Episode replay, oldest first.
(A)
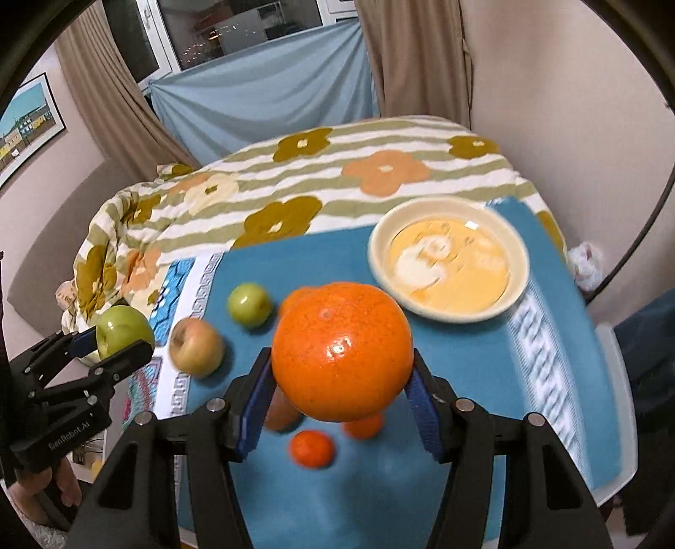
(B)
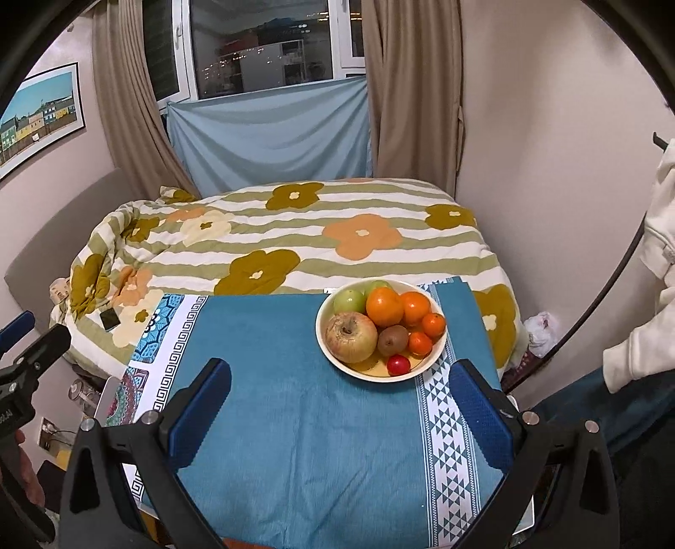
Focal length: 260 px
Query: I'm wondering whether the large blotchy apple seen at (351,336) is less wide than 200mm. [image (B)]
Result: Yes.
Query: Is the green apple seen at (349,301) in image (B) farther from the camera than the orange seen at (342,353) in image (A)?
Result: Yes.
